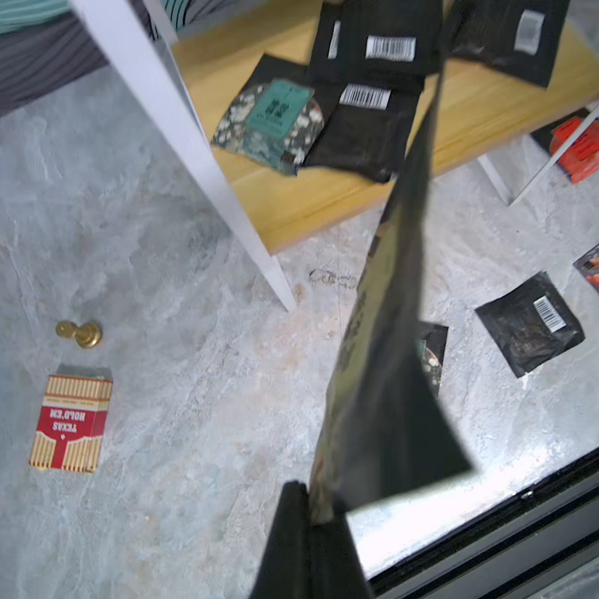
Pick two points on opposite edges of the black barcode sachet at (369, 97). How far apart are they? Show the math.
Physical size ≈ 3.5 cm
Edges: (343, 93), (388, 100)
Apparent size = √((388 − 343)² + (100 − 93)²) = 46 px
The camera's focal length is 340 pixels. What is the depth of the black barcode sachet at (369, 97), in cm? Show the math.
Distance = focal length × physical size / apparent size = 340 × 3.5 / 46 = 25.9 cm
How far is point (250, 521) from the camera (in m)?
0.35
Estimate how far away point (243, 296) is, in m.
0.40
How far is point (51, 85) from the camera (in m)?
0.52
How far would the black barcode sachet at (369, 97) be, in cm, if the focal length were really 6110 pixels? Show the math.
Distance = focal length × physical size / apparent size = 6110 × 3.5 / 46 = 464.9 cm
